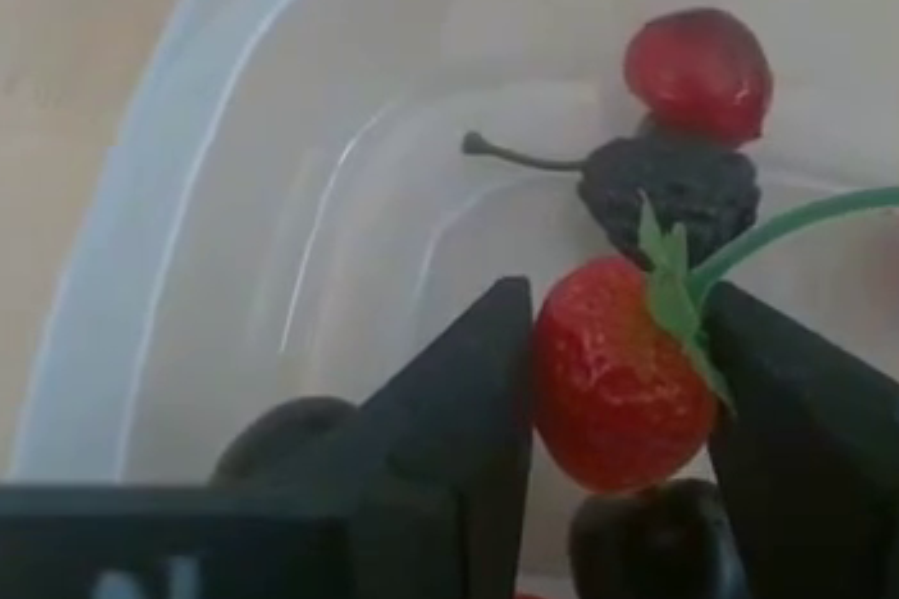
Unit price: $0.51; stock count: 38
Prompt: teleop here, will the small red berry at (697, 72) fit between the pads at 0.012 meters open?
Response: no

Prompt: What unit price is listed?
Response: The listed unit price is $0.51.

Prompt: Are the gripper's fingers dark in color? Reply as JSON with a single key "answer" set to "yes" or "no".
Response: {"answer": "yes"}

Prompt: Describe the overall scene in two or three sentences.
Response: A dark two-fingered gripper holds a red strawberry with green leaves and a curved green stem. Beneath it is a translucent plastic container with a few other red and dark fruits or berries inside. A light tan surface is visible beyond the container's edge.

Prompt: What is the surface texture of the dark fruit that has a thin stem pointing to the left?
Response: Bumpy and wrinkled

